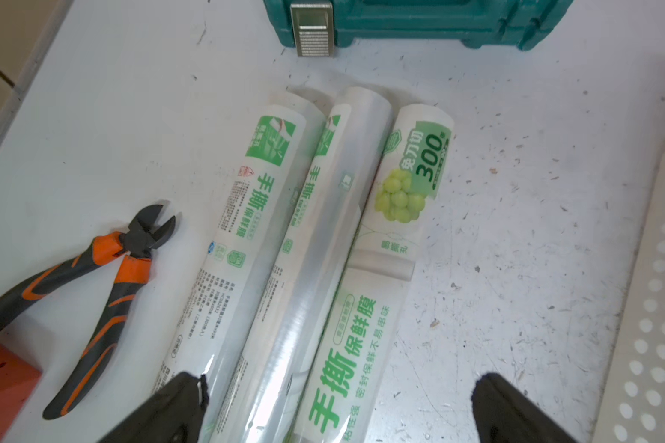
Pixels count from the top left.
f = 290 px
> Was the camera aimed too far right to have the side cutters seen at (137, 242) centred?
yes
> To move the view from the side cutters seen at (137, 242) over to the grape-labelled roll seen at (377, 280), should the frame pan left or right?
right
